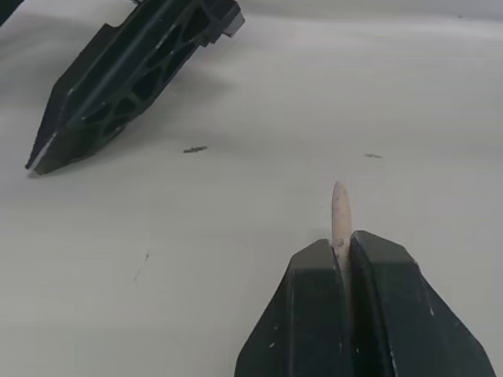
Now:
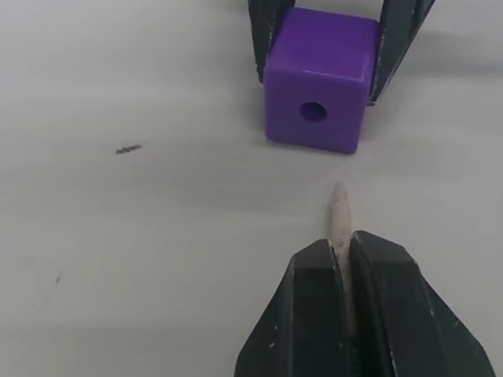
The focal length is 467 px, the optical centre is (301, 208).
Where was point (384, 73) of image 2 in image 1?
moved
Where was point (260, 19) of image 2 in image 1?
moved
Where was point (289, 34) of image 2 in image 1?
moved
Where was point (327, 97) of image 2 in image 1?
moved
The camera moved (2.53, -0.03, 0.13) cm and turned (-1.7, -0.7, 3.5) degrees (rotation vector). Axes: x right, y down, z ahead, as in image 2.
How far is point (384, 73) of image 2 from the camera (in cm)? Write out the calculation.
Match in image 1: it moved, so can't triangulate
Depth ≈ 13.4 cm
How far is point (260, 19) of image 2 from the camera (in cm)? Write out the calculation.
Match in image 1: it moved, so can't triangulate
Depth ≈ 13.8 cm
